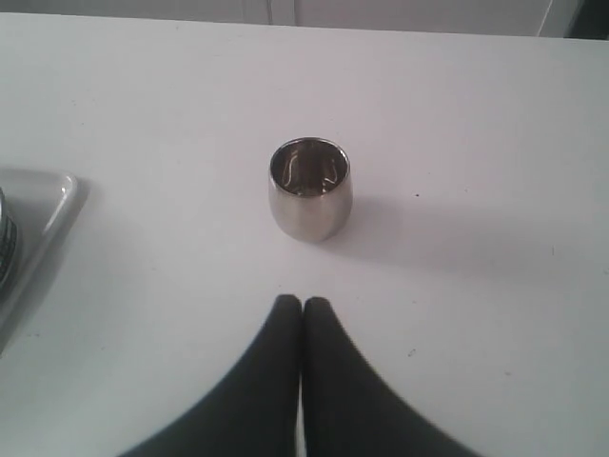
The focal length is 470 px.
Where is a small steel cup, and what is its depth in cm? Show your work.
Location: (309, 176)
Endpoints: (311, 138), (311, 241)
Size in the image = 241 - 138 = 103 px
Physical size ≈ 9.2 cm
Distance = focal length × physical size / size in the image = 470 × 9.2 / 103 = 42.0 cm
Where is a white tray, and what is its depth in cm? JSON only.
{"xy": [41, 202], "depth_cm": 49.0}
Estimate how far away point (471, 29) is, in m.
1.054
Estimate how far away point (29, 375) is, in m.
0.381
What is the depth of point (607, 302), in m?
0.386
